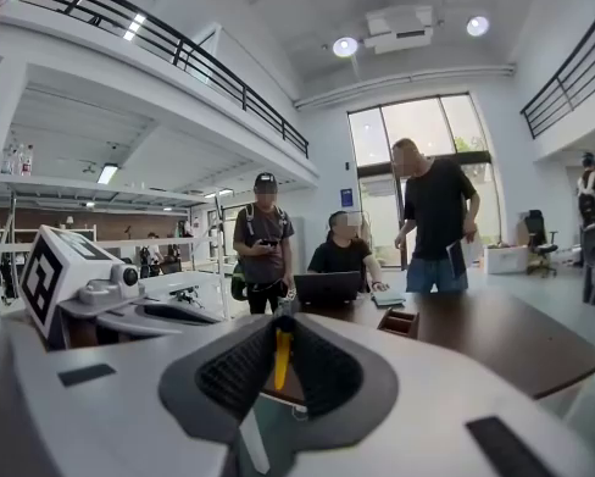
- box pixel: column 399, row 321
